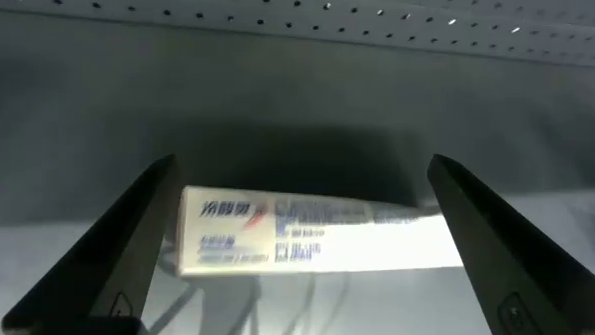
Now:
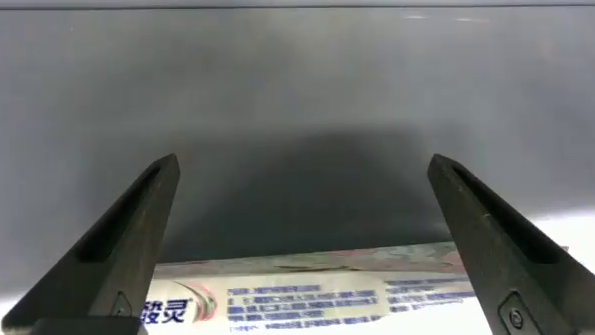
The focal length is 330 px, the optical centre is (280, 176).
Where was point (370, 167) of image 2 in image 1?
[354, 154]
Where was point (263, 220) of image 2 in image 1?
[276, 185]
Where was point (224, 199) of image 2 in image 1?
[249, 168]
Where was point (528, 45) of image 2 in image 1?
[464, 81]
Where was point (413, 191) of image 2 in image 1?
[384, 174]
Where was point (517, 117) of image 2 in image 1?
[457, 129]
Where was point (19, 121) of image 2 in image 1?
[100, 99]
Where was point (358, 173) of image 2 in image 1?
[346, 158]
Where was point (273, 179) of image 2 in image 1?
[284, 157]
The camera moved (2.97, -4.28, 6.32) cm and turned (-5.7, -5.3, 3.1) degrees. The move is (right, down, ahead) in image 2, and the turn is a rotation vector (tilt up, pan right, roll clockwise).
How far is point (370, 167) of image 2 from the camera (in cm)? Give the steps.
Same point in image 1: (354, 154)
Lens distortion: small
With the camera's turn undone = (354, 154) rotated by (5.7, 5.3, -3.1) degrees = (386, 115)
Disparity in y = 115 - 167 = -52 px
Pixels from centre = 115 - 176 = -61 px
Depth = (focal length × move down - pixels from centre × move ahead) / disparity = (330 × (-4.28) - (-61) × 6.32) / (-52) = (-1412.4 - (-385.52)) / (-52) = -1026.88 / (-52) = 19.7 cm
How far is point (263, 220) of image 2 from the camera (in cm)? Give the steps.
Same point in image 1: (276, 185)
Lens distortion: small
With the camera's turn undone = (276, 185) rotated by (5.7, 5.3, -3.1) degrees = (306, 151)
Disparity in y = 151 - 220 = -69 px
Pixels from centre = 151 - 176 = -25 px
Depth = (focal length × move down - pixels from centre × move ahead) / disparity = (330 × (-4.28) - (-25) × 6.32) / (-69) = (-1412.4 - (-158)) / (-69) = -1254.4 / (-69) = 18.2 cm
